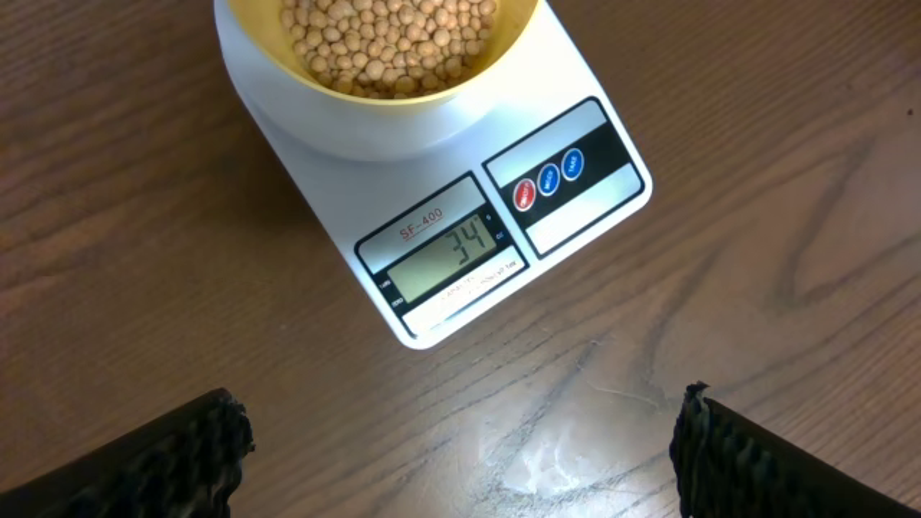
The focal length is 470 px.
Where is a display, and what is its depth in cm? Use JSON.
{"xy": [426, 268], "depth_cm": 22.5}
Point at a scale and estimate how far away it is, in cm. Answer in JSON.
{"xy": [455, 213], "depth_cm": 22.5}
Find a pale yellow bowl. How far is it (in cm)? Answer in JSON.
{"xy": [266, 30], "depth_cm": 17.5}
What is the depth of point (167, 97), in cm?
23.7
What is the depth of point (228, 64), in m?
0.20
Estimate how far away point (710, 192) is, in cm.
25.7
